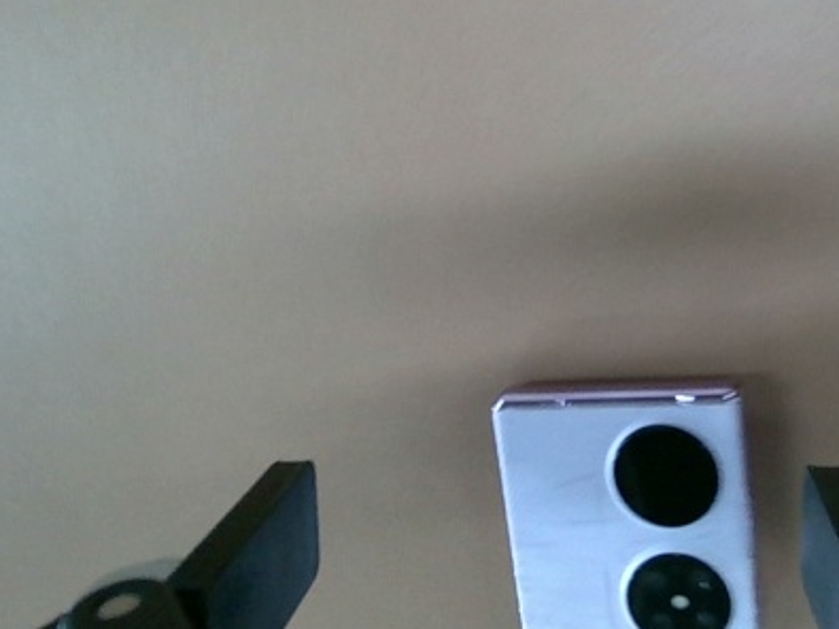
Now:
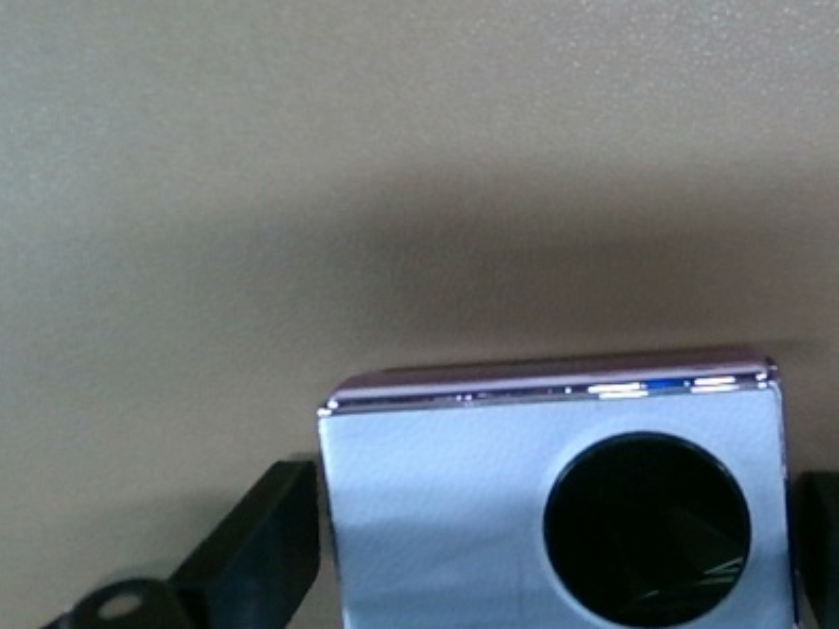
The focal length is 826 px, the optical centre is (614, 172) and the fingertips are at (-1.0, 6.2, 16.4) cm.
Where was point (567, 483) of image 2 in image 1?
[623, 449]
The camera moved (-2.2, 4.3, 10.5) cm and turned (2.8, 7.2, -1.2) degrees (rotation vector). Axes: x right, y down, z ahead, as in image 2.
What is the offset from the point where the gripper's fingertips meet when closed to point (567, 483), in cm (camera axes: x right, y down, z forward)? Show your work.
Match in image 1: (623, 449)
Lens distortion: small
Without the rotation = (623, 449) rotated by (-2.8, -7.2, 1.2) degrees = (512, 496)
Shift in x = 512 - 567 = -55 px
Pixels from centre = 512 - 614 = -102 px
Depth = (focal length · move right - pixels from centre · move ahead) / shift = (826 · (-2.2) - (-102) · 10.5) / (-55) = (-1817.2 - (-1071)) / (-55) = -746.2 / (-55) = 13.6 cm
Right of the camera = (x - centre x) · depth / focal length = (567 - 614) · 13.6 / 826 = -0.8 cm
Down from the camera = (y - centre y) · depth / focal length = (483 - 172) · 13.6 / 826 = 5.1 cm
Offset = (right, down, depth) - fingertips = (-0.8, 5.1, 13.6) - (-1.0, 6.2, 16.4) = (0.2, -1.1, -2.8) cm
Between the fingers? maybe
